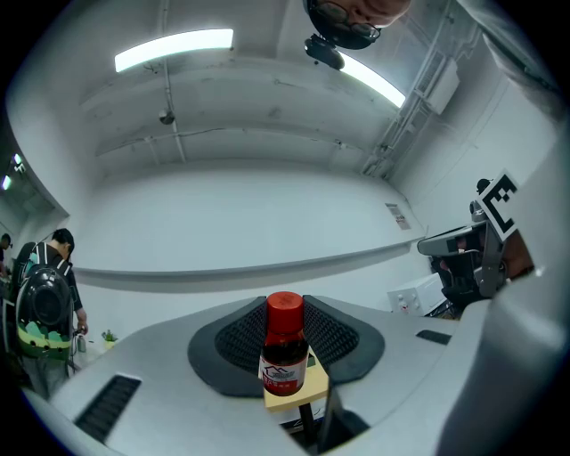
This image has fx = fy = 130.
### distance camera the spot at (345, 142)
Roughly 182.5 cm from the viewpoint.

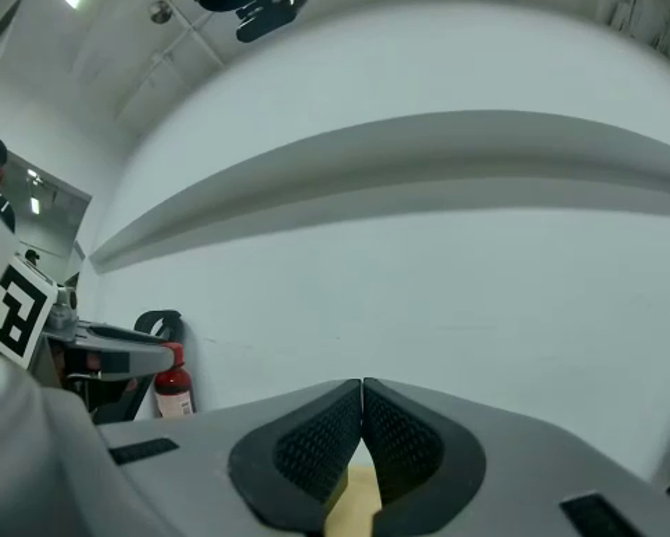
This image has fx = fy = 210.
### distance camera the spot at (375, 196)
Roughly 52.9 cm from the viewpoint.

